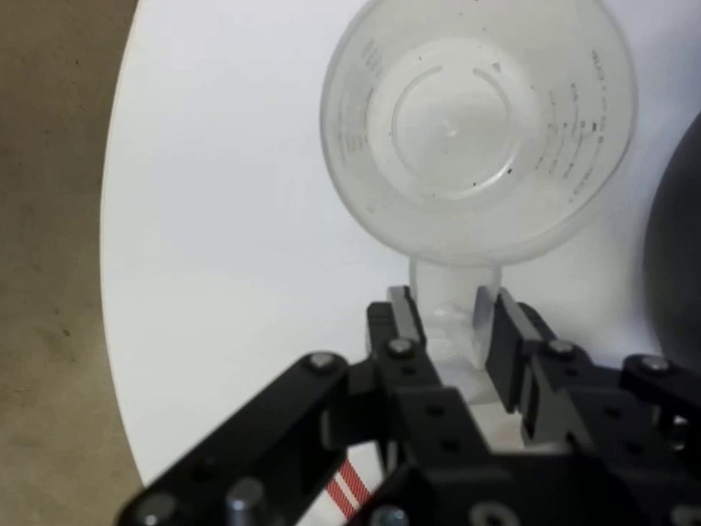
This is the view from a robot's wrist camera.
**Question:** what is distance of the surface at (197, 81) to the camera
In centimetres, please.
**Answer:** 29.4 cm

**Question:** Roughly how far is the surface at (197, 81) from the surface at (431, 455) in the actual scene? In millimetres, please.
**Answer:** 263 mm

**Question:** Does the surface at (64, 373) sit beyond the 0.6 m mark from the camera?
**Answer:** yes

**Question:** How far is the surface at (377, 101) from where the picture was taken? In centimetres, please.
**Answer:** 16.6 cm

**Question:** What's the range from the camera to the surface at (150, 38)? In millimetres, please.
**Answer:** 290 mm

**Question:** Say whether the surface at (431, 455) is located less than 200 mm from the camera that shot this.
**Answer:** yes

